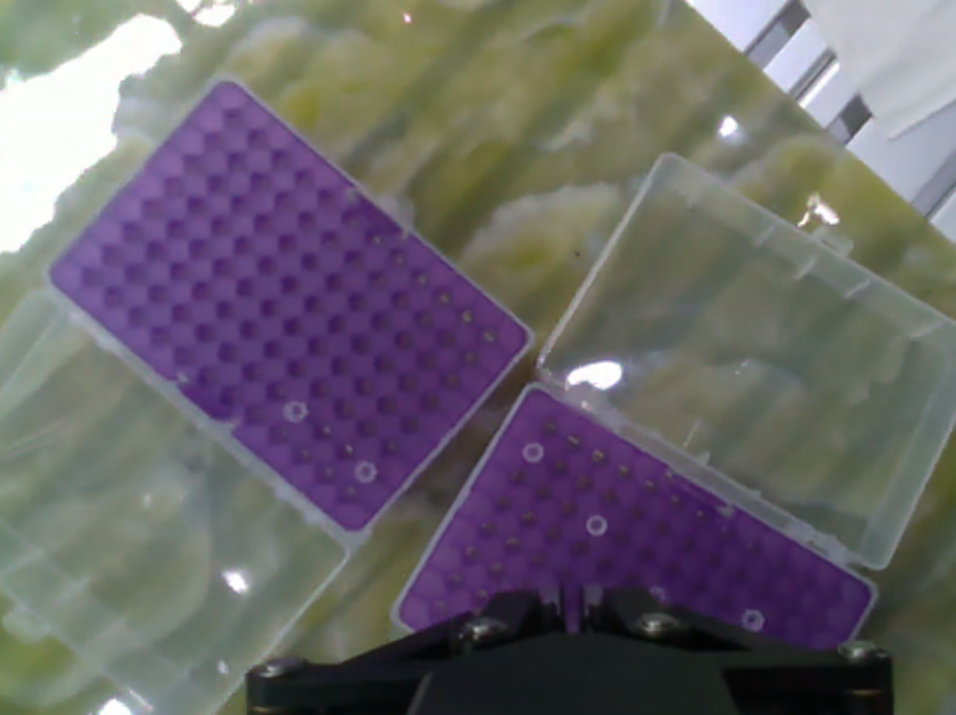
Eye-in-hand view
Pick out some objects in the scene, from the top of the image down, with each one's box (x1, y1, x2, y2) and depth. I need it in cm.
1. purple pipette tip box: [50, 82, 531, 531], 26.9 cm
2. purple pipette tip box: [395, 387, 874, 649], 26.7 cm

